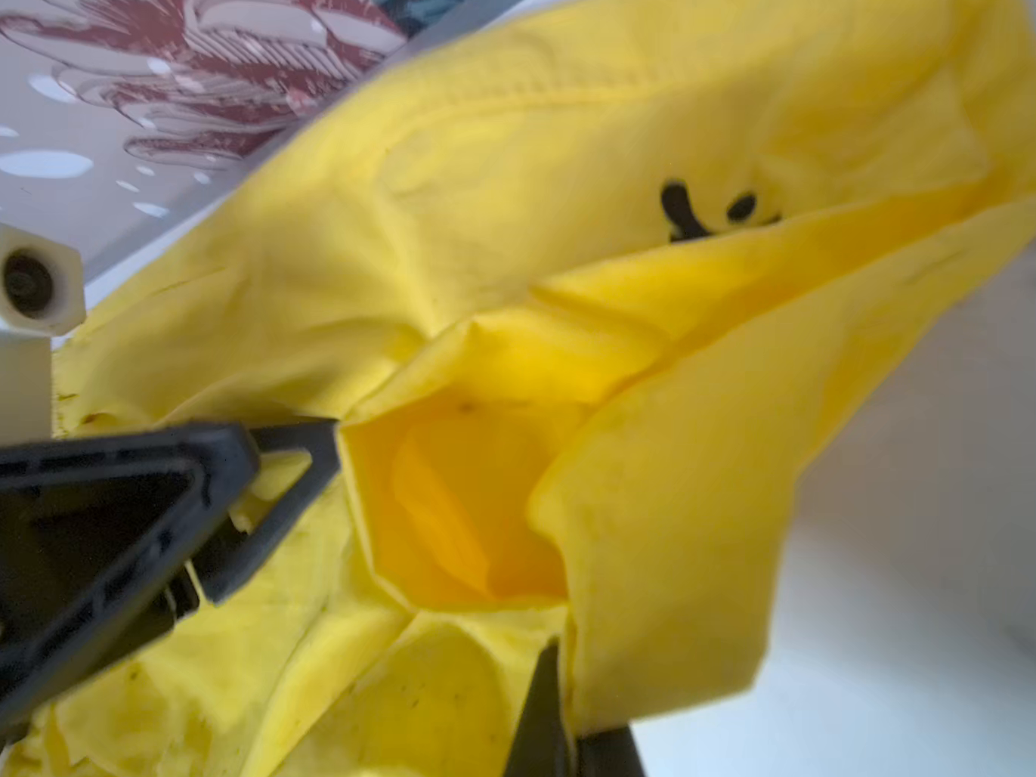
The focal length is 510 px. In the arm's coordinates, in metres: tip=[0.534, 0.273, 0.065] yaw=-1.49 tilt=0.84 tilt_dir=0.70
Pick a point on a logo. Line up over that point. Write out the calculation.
Logo: pixel (710, 212)
Going straight down, the gripper lands at: (658, 620)
Error right in the image ≈ 0.020 m
Error up in the image ≈ 0.099 m
Image right, in the arm's axes = (cos(yaw), sin(yaw)) = (cos(-1.49), sin(-1.49)) = (0.081, -0.997)
Image up, in the arm's axes = (-sin(yaw), cos(yaw)) = (0.997, 0.081)
Move = error right × image right + error up × image up = 0.020 × (0.081, -0.997) + 0.099 × (0.997, 0.081) = (0.100, -0.012) m
Target = tip + move = (0.534, 0.273) + (0.100, -0.012) = (0.634, 0.261) m
Distance to move = √(0.100² + (-0.012)²) = 0.101 m
Lined up to begin with (within 0.02 m)? 0.101 ≥ 0.02, so no
